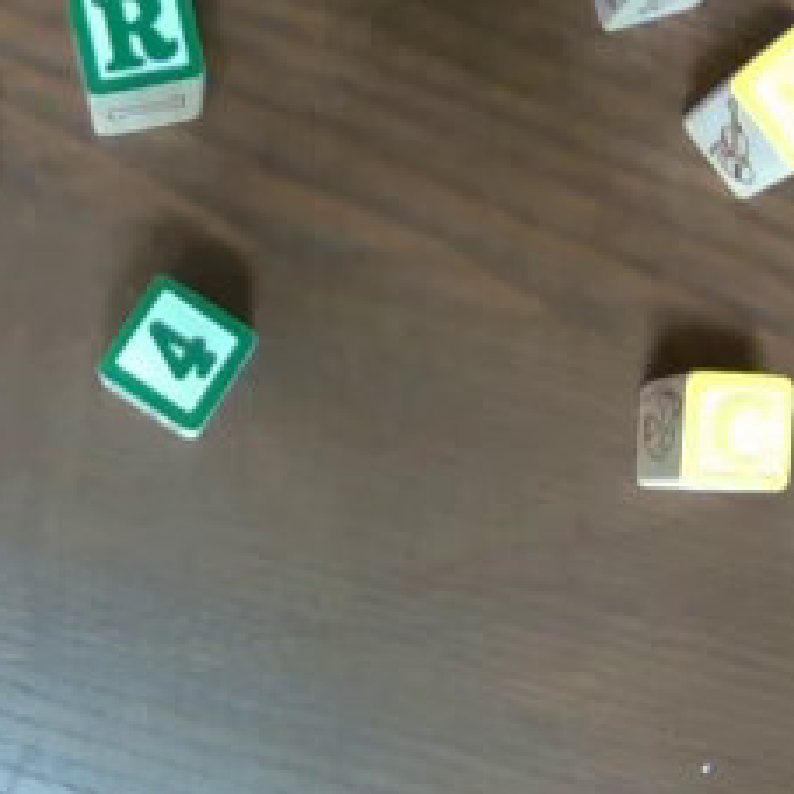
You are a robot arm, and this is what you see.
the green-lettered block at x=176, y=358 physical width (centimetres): 3.0
